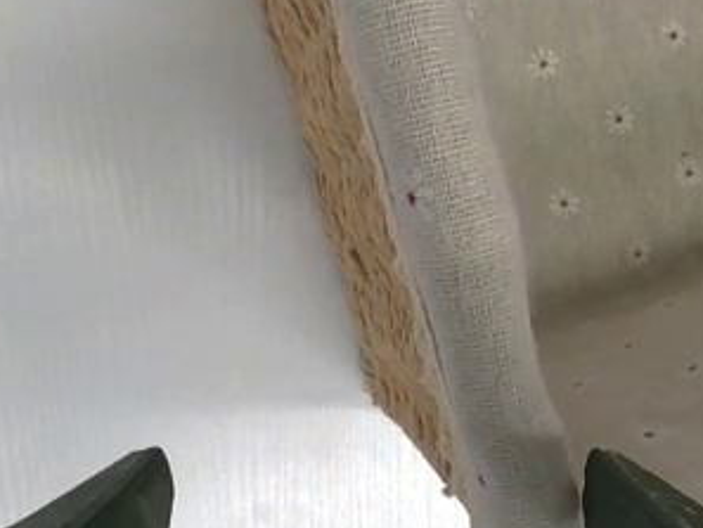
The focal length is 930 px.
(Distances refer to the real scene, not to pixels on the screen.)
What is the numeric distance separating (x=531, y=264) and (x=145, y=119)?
139mm

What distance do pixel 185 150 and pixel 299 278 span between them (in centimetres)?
5.5

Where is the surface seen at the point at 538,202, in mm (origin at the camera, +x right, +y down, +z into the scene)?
(65, -21, 325)

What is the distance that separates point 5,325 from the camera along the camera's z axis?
0.302 m

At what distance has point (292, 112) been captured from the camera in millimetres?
310

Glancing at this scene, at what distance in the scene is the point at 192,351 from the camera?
1.022 ft

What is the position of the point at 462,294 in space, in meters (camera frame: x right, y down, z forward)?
(0.018, 0.005, 0.146)

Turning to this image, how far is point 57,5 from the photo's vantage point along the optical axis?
296 mm

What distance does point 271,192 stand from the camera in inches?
12.26

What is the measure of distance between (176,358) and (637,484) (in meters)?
0.211

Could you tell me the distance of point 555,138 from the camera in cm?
32.4

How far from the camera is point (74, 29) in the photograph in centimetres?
29.8

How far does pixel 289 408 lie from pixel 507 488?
0.175m

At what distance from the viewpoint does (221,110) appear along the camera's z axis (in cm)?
30.7

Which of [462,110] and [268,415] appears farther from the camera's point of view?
[268,415]

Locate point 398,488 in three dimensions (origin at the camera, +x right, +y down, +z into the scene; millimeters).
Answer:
(17, 81, 327)

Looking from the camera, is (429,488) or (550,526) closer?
(550,526)

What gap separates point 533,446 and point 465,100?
0.056 metres

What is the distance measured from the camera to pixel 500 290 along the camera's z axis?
0.146 m

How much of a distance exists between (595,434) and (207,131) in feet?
0.531
